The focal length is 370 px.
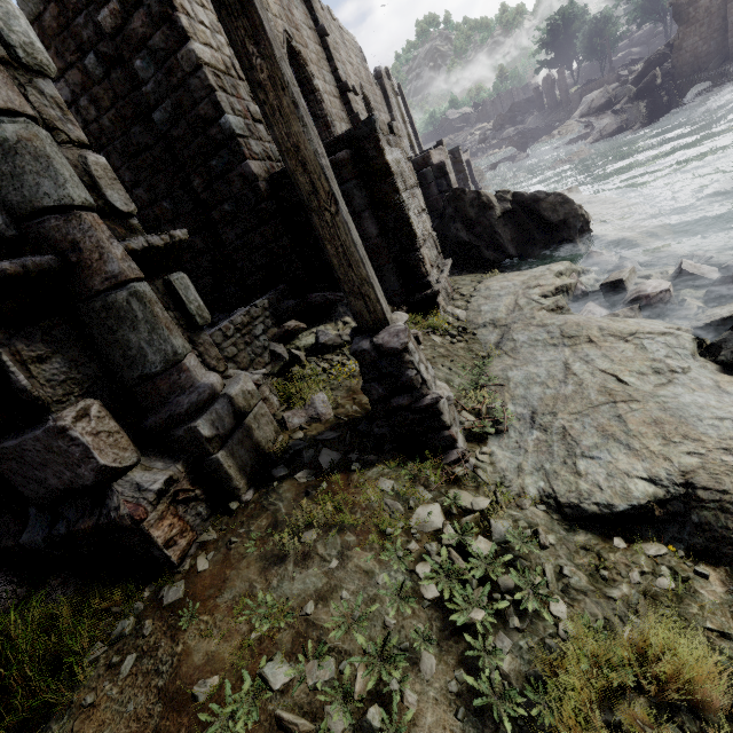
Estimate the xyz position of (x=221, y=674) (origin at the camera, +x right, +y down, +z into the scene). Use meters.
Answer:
(-0.82, 1.75, 2.08)

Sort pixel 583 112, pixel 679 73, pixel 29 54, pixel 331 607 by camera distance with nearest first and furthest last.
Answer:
pixel 331 607 < pixel 29 54 < pixel 679 73 < pixel 583 112

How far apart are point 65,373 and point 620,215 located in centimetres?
1385

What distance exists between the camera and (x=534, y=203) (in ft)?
31.6

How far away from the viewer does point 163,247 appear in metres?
3.67

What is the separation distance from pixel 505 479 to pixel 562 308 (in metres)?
4.29

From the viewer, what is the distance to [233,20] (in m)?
2.53

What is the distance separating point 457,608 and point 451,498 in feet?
2.90

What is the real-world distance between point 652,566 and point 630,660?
0.82 metres

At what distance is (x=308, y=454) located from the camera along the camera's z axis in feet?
12.0

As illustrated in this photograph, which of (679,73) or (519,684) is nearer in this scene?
(519,684)

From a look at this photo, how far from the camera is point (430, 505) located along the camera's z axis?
299 centimetres

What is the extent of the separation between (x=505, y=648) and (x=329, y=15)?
21.3 m

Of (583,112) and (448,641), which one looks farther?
(583,112)

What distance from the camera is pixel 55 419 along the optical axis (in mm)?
2543

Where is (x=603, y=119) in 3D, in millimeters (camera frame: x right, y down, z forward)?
(23675, -24707, 36688)

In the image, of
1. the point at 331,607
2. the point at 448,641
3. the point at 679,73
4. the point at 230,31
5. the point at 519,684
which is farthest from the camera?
the point at 679,73

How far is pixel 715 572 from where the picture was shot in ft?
7.97

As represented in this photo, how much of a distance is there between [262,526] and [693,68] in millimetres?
46527

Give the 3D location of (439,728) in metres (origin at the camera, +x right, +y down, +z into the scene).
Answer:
(0.37, 1.83, 1.85)

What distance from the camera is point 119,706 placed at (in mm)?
2096

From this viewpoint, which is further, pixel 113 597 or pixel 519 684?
pixel 113 597

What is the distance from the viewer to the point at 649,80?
3272 cm
